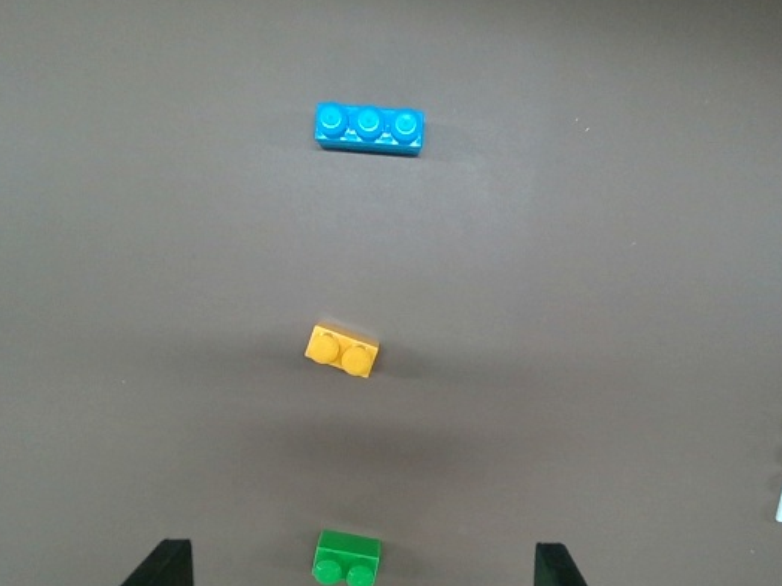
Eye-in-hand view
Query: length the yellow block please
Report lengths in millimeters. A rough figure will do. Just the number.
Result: 61
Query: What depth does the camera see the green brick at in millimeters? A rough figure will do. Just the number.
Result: 568
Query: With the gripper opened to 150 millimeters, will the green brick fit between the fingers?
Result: Yes
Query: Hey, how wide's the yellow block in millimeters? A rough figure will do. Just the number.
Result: 35
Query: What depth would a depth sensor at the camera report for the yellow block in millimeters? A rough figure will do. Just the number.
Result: 527
